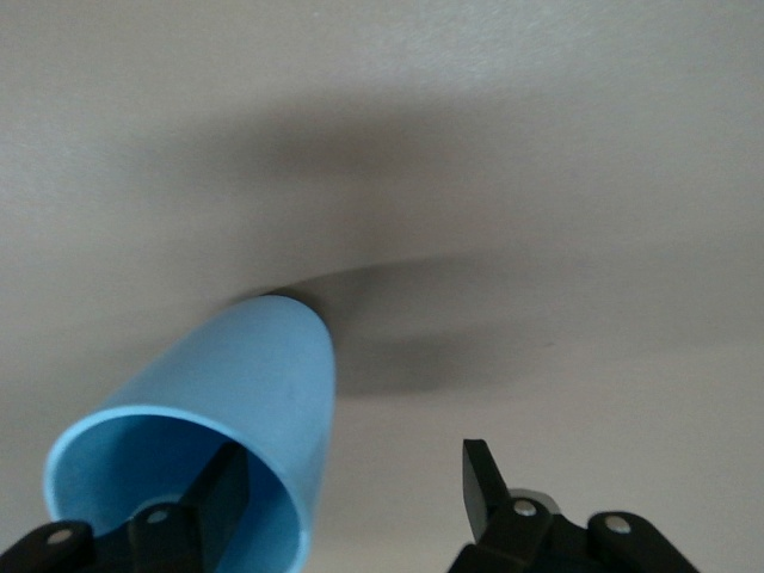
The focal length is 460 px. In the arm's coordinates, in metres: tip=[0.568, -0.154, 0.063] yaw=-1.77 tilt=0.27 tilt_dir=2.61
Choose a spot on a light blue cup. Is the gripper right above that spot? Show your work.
Light blue cup: pixel (247, 379)
Spot straight below the gripper: (374, 356)
Offset right in the image ≈ -0.031 m
Offset up in the image ≈ 0.038 m, after correcting for the viewing angle (in raw pixels, the point is below the landing spot)
Image right, in the arm's axes = (cos(yaw), sin(yaw)) = (cos(-1.77), sin(-1.77)) = (-0.198, -0.980)
Image up, in the arm's axes = (-sin(yaw), cos(yaw)) = (0.980, -0.198)
Move = offset right × image right + offset up × image up = -0.031 × (-0.198, -0.980) + 0.038 × (0.980, -0.198) = (0.043, 0.023) m
Target = tip + move = (0.568, -0.154) + (0.043, 0.023) = (0.611, -0.131) m
Distance to move = √(0.043² + 0.023²) = 0.049 m
Lined up (within 0.02 m)? 0.049 ≥ 0.02, so no
